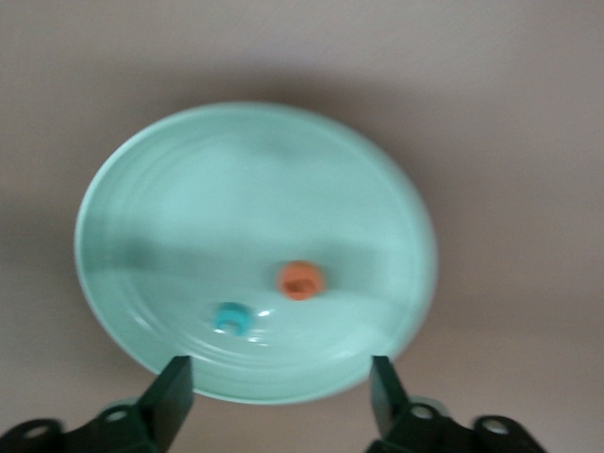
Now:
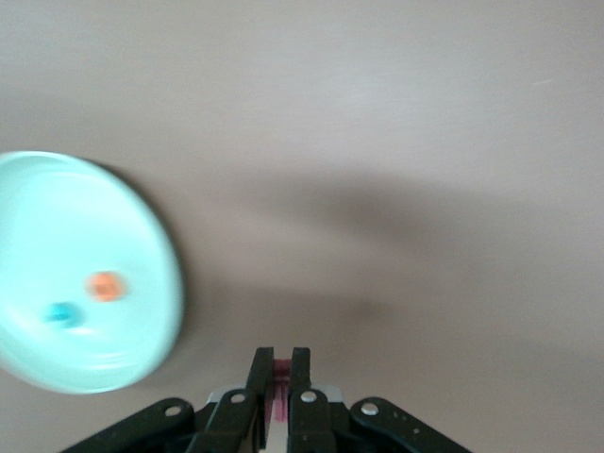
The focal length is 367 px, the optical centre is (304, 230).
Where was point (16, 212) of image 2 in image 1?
[159, 194]
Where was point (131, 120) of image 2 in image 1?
[356, 45]
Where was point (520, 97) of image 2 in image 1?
out of view
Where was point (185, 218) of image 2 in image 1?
[417, 184]
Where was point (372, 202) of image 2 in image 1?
out of view
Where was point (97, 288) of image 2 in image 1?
[286, 285]
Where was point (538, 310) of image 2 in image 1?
out of view
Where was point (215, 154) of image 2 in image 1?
[478, 94]
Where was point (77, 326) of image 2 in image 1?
[248, 329]
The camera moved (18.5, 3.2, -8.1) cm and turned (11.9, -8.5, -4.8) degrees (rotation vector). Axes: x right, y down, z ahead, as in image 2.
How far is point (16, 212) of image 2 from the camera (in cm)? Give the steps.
Same point in image 1: (159, 194)
Lens distortion: small
Without the rotation = (159, 194) rotated by (-11.9, 8.5, 4.8) degrees = (219, 261)
Parallax in x = 219 − 16 = 203 px
Pixels from centre = 219 − 304 = -85 px
Depth = (focal length × move right − pixels from centre × move ahead) ÷ parallax = (367 × 18.5 − (-85) × (-8.1)) ÷ 203 = (6789.5 − 688.5) ÷ 203 = 6101 ÷ 203 = 30.1 cm
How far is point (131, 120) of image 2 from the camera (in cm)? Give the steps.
Same point in image 1: (356, 45)
Lens distortion: small
Without the rotation = (356, 45) rotated by (-11.9, 8.5, 4.8) degrees = (419, 135)
Parallax in x = 419 − 131 = 288 px
Pixels from centre = 419 − 304 = 115 px
Depth = (focal length × move right − pixels from centre × move ahead) ÷ parallax = (367 × 18.5 − 115 × (-8.1)) ÷ 288 = (6789.5 − (-931.5)) ÷ 288 = 7721 ÷ 288 = 26.8 cm
